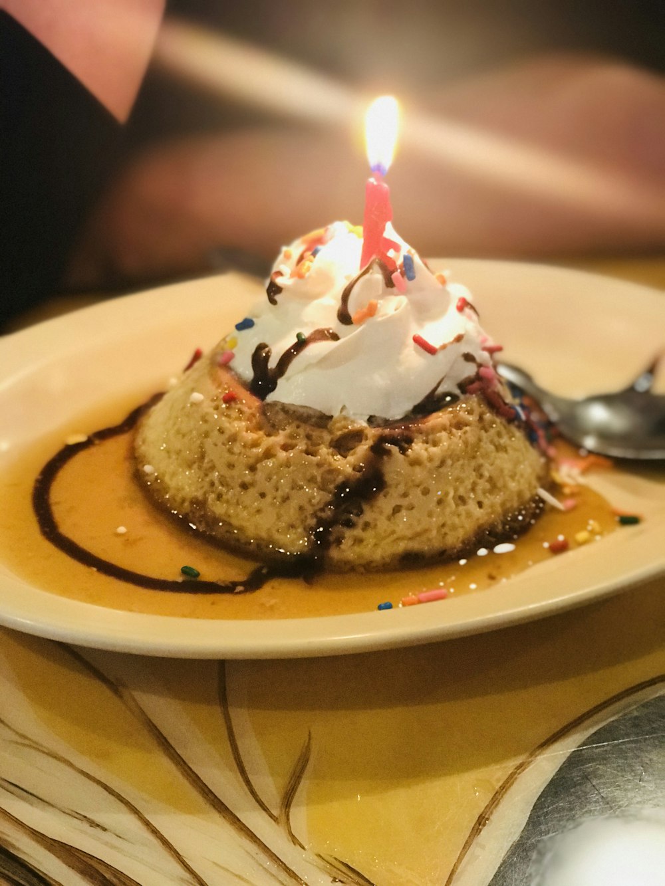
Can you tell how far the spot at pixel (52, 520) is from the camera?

22.2cm.

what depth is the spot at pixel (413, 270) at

22.0cm.

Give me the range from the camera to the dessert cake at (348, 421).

21.1cm.

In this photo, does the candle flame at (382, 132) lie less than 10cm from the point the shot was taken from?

No.

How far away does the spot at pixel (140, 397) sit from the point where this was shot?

27.1cm.

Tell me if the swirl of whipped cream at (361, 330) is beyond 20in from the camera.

No.

